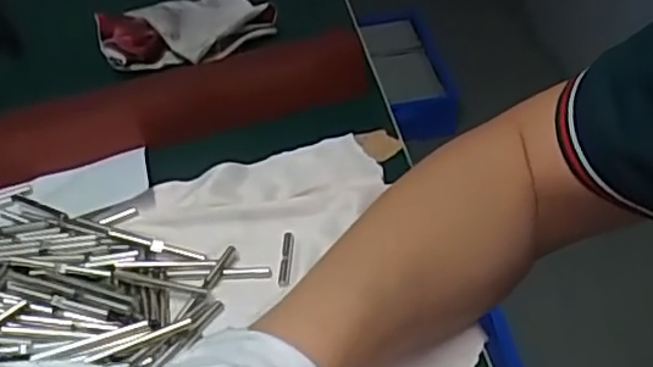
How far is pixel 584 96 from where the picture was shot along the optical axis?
31.3 cm

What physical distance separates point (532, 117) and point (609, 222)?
0.066 meters

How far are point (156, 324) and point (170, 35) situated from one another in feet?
0.830

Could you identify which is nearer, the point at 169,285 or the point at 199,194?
the point at 169,285

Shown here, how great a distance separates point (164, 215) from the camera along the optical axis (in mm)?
410

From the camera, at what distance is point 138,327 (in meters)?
0.344

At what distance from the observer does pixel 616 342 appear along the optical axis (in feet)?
1.644

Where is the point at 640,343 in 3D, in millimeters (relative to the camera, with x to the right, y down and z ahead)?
(214, 109, 500)

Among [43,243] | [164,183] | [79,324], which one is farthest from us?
[164,183]

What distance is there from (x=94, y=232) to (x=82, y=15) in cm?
33.3

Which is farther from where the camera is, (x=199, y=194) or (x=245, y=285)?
(x=199, y=194)

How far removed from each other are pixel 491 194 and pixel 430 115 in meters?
1.319

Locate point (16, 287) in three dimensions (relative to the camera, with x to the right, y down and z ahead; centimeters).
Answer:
(-15.3, 5.1, 36.4)

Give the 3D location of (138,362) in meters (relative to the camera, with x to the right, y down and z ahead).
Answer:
(-0.085, 0.081, 0.334)

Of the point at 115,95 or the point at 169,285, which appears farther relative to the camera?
the point at 115,95

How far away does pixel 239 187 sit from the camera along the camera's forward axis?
1.379 ft

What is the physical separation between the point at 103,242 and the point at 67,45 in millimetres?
304

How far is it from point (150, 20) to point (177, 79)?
12.1cm

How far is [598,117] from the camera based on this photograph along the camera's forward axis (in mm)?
300

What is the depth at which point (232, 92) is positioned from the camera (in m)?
0.459

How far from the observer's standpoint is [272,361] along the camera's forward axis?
0.814 feet

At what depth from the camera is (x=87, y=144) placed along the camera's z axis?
0.451m

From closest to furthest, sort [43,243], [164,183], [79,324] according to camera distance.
[79,324] → [43,243] → [164,183]
